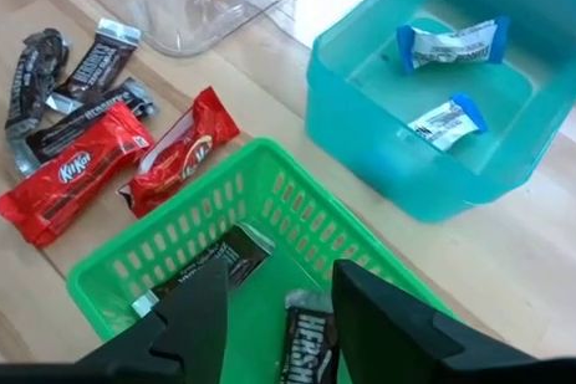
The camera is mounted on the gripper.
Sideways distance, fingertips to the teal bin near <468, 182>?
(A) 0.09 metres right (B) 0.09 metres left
A

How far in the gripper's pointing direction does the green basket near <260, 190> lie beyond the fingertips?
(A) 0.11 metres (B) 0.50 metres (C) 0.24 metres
A

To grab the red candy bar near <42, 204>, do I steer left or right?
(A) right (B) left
B

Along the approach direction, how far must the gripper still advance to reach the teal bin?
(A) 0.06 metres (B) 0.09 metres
B

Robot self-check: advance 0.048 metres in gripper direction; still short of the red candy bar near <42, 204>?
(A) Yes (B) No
A

